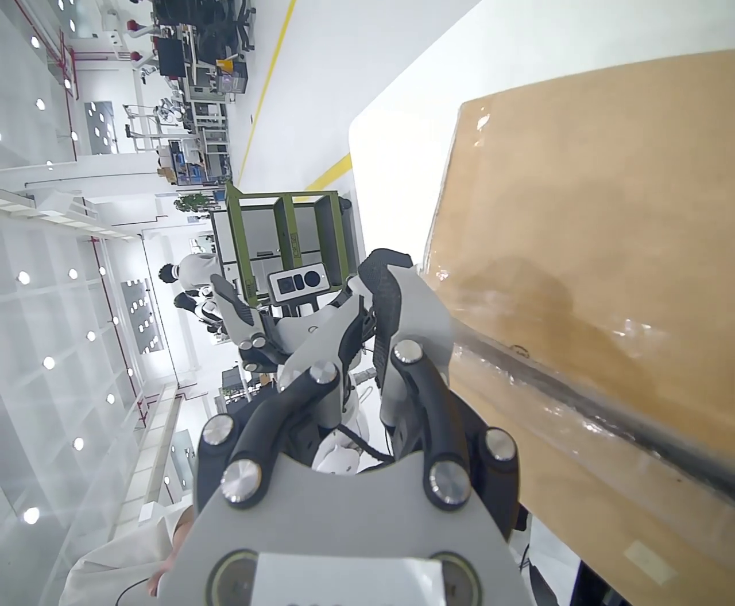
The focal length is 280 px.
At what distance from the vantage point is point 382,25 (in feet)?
3.933

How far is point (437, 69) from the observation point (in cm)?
32.8

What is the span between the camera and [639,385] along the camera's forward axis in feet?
0.270

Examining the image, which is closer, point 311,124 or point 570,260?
point 570,260

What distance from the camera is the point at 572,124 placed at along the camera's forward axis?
0.313 feet

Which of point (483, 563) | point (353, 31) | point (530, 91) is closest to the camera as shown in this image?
point (483, 563)

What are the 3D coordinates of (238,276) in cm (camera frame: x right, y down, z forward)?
(-76.1, -11.6, 185.4)

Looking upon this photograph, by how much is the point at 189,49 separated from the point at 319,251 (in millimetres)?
3731

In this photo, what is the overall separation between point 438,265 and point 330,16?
2.179 metres

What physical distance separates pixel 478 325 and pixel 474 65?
315mm

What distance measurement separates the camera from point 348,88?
5.084ft

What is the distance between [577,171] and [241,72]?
473.2 centimetres

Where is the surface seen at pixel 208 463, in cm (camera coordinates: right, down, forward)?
(-3.6, 4.3, 6.8)

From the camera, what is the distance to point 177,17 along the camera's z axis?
2.862 meters

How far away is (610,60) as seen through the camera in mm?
181

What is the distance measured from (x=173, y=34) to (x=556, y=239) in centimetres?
517.9

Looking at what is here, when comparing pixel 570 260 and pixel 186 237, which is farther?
pixel 186 237

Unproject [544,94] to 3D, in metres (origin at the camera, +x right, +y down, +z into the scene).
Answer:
(0.080, -0.082, 0.103)

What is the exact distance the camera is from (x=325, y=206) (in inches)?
68.95

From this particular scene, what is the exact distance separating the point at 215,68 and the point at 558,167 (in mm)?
4929

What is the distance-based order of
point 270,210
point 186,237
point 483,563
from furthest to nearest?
1. point 186,237
2. point 270,210
3. point 483,563

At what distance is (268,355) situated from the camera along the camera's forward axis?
7.76 inches

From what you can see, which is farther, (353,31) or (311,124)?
(311,124)
